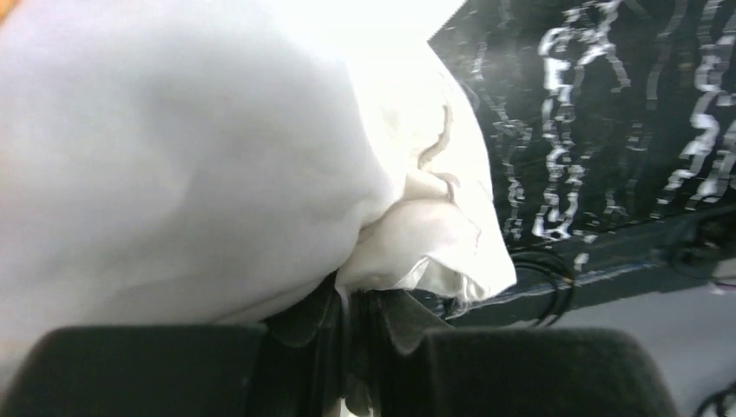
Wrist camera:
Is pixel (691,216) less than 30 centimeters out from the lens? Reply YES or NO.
NO
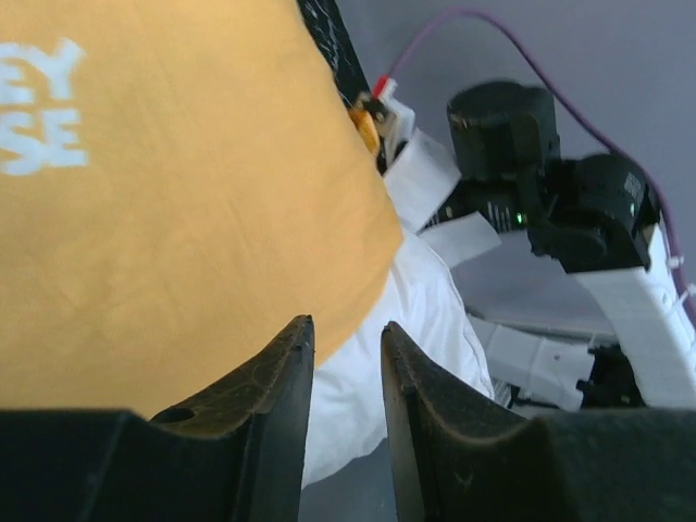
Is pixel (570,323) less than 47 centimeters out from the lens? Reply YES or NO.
NO
